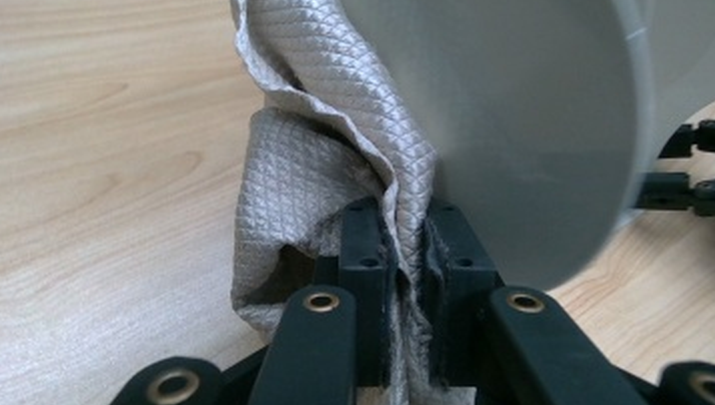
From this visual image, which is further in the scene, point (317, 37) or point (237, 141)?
point (237, 141)

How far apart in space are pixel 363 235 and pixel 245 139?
0.584 ft

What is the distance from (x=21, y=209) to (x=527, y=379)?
22.2 centimetres

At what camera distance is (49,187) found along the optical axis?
0.665 feet

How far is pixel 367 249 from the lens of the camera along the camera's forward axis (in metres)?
0.081

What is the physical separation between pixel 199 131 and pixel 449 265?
202 mm

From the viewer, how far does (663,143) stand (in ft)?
0.896

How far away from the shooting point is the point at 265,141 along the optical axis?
11.0cm

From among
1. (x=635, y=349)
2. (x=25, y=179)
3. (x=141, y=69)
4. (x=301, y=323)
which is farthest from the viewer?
(x=141, y=69)

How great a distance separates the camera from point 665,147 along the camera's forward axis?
0.301 m

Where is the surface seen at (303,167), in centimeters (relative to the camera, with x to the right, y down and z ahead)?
(-1.3, -0.9, 10.9)

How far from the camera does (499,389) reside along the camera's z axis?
0.230ft

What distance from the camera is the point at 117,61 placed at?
256mm

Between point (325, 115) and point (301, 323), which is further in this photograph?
point (325, 115)

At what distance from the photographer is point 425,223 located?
0.095m

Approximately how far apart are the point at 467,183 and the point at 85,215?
0.590 feet

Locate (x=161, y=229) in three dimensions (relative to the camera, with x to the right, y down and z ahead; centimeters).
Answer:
(-9.3, 1.3, 20.5)
